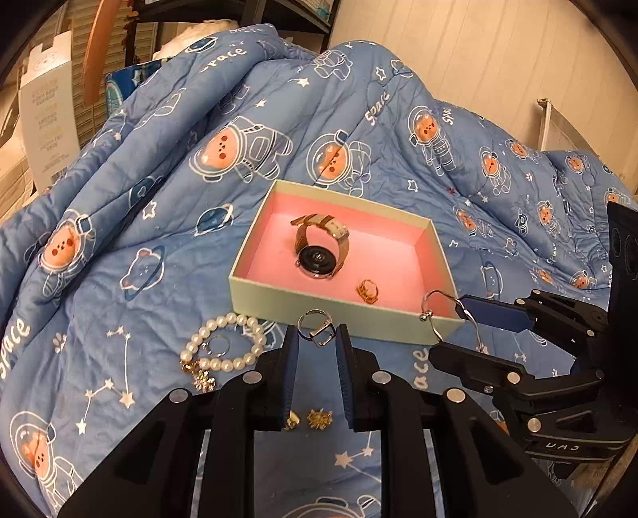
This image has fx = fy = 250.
Question: does the point at (x=217, y=224) exceed 10 cm in distance from the camera
Answer: Yes.

Question: Please tell me the depth of the point at (x=112, y=214) as seen from the camera. Give it in centimetres.
Answer: ~17.3 cm.

Question: Let me know the depth of the point at (x=319, y=392). Give it in centimetres.
Answer: ~17.3 cm.

Question: How far is the point at (x=319, y=392) located from the point at (x=217, y=224)? Give it in centimetres.
Answer: ~21.2 cm.

Question: Estimate how far from the lens the point at (x=298, y=241) is. Give it in centimetres.
Answer: ~25.1 cm.

Question: From the viewpoint of this shot, is the point at (x=161, y=334) under 13 cm away?
Answer: No.

